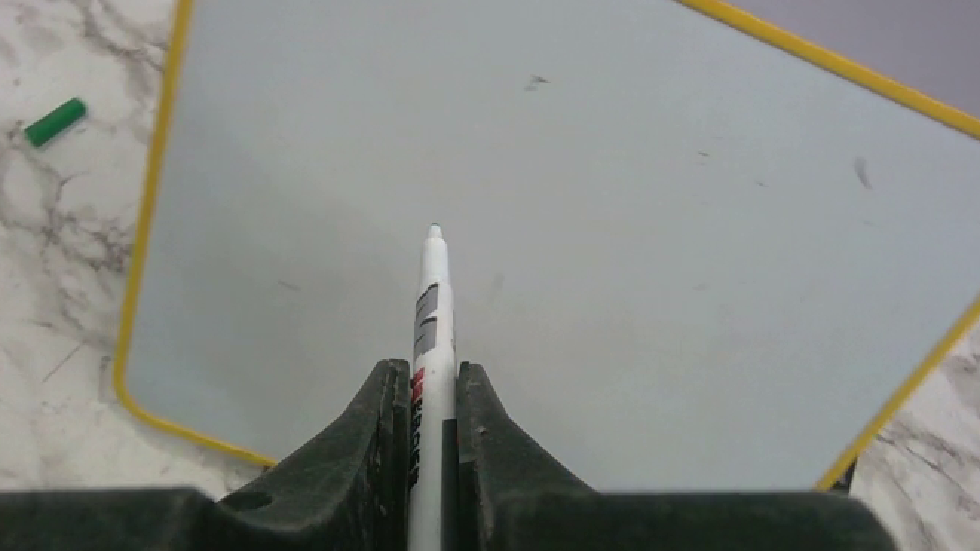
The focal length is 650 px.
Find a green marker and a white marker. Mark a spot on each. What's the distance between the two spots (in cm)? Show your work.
Green marker: pixel (69, 112), depth: about 41.2 cm
White marker: pixel (431, 498), depth: about 11.7 cm
Gap across the image: about 29.3 cm
Depth gap = 41.2 - 11.7 = 29.5 cm
Distance = sqrt(gap across the image^2 + depth gap^2) = sqrt(29.3^2 + 29.5^2) = 41.6 cm
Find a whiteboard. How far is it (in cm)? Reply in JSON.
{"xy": [732, 230], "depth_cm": 26.1}
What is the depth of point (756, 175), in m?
0.251
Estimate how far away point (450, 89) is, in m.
0.246
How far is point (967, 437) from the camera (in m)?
0.494
